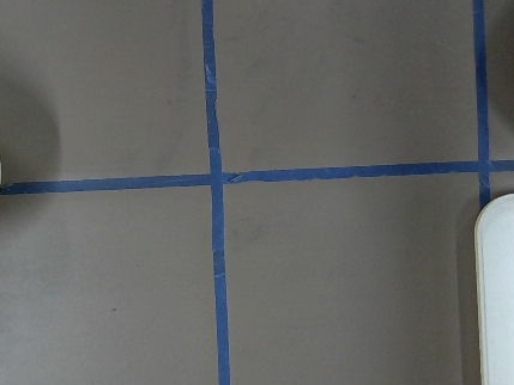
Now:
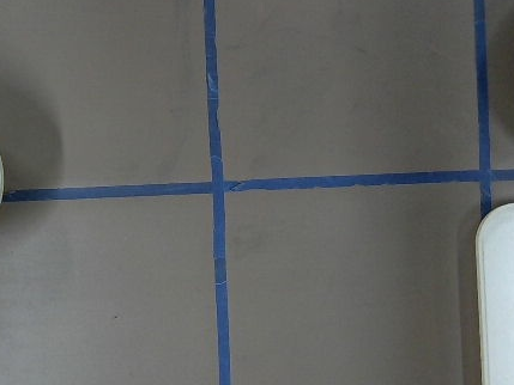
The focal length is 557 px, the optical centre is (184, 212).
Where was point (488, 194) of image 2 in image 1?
[486, 185]
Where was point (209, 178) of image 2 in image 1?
[207, 170]
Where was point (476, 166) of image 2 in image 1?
[475, 157]
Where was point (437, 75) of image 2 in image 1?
[436, 66]
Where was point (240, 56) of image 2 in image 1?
[238, 47]
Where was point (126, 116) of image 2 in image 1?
[124, 108]
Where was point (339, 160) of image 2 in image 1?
[338, 152]
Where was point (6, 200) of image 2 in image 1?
[4, 193]
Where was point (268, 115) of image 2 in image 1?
[267, 106]
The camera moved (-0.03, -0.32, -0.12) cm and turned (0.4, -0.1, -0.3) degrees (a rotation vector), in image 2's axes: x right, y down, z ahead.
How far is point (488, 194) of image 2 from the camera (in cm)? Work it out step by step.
In image 1: (486, 185)
Lens distortion: small
Without the rotation = (486, 185) rotated by (-0.4, 0.1, 0.3) degrees = (487, 190)
Parallax in y = 190 − 194 = -4 px, too small to triangulate
Estimated depth ≈ 49.3 cm
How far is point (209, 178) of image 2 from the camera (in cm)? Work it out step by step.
In image 1: (207, 170)
Lens distortion: small
Without the rotation = (207, 170) rotated by (-0.4, 0.1, 0.3) degrees = (208, 174)
Parallax in y = 174 − 178 = -4 px, too small to triangulate
Estimated depth ≈ 48.5 cm
